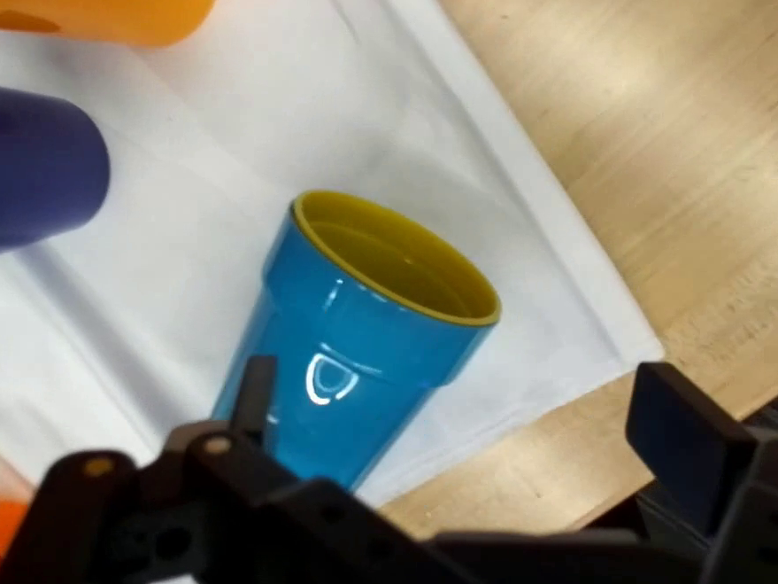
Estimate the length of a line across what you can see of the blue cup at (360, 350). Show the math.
True span ≈ 7.0 cm
Opposite edges: (262, 280), (427, 398)
Span in pixels = √((427 − 262)² + (398 − 280)²) = 203 px
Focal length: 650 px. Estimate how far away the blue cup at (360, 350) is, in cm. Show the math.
Distance = focal length × true span ÷ span in pixels = 650 × 7.0 ÷ 203 = 22.4 cm
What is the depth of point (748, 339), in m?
0.266
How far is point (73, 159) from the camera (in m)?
0.284
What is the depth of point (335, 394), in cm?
21.3
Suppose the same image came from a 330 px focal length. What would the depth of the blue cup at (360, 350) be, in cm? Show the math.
Distance = focal length × true span ÷ span in pixels = 330 × 7.0 ÷ 203 = 11.4 cm
